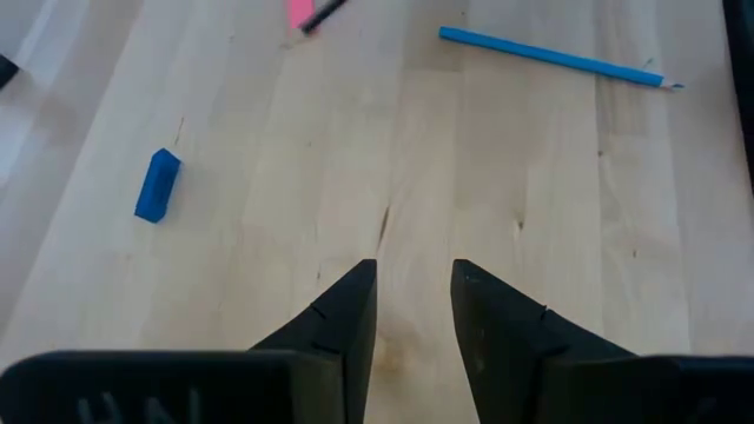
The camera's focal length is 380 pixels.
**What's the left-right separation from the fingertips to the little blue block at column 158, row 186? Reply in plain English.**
For the little blue block at column 158, row 186: 0.162 meters left.

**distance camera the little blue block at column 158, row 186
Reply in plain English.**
0.259 meters or so.

